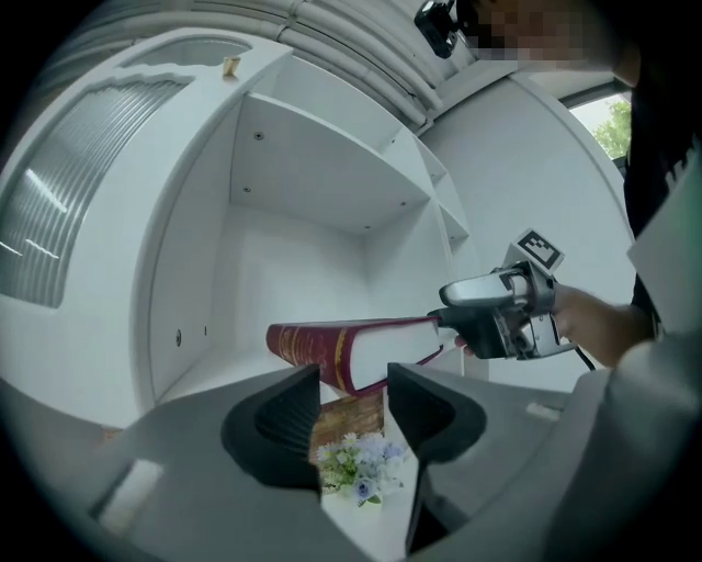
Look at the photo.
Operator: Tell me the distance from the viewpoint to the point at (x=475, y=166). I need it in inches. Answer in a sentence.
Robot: From the viewpoint of this photo, the point at (x=475, y=166) is 28 in away.
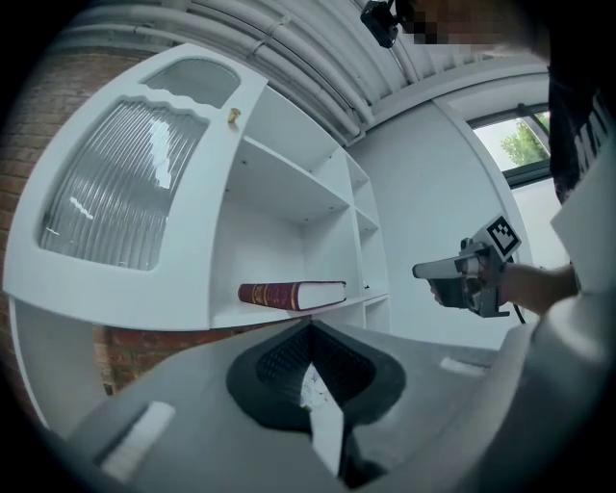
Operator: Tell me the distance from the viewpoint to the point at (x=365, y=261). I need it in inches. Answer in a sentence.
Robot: From the viewpoint of this photo, the point at (x=365, y=261) is 28 in away.
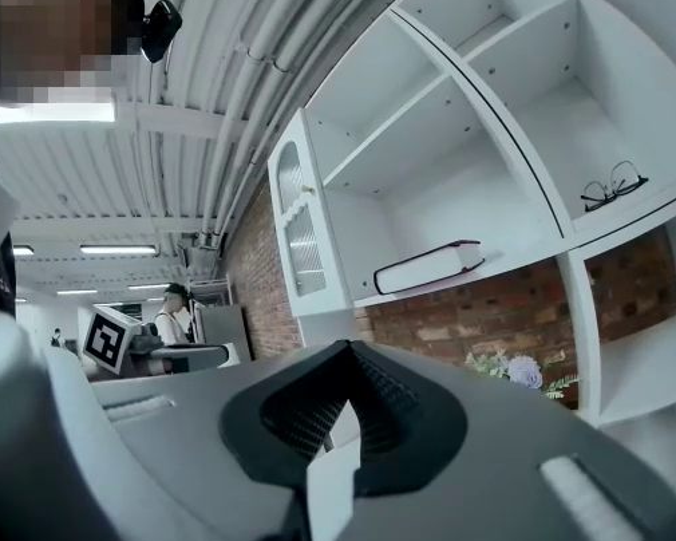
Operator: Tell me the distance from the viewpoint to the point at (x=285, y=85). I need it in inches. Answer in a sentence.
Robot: From the viewpoint of this photo, the point at (x=285, y=85) is 38 in away.
